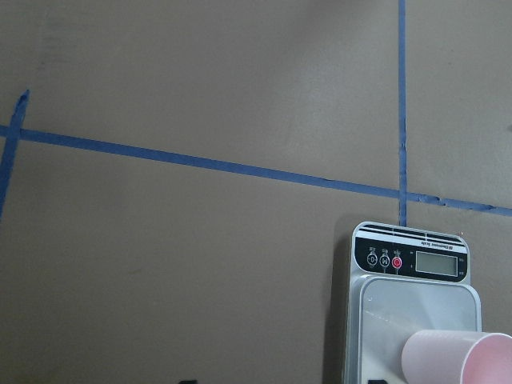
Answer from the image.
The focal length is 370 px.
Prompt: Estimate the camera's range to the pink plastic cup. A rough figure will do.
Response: approx. 32 cm

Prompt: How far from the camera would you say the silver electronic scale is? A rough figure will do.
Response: approx. 37 cm

